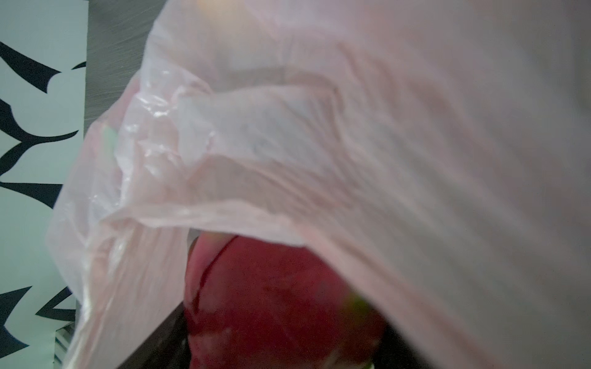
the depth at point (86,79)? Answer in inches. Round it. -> 14
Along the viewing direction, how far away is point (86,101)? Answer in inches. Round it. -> 14
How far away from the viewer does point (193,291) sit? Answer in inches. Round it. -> 3
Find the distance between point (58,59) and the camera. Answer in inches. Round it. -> 14
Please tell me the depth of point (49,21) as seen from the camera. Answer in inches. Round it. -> 14
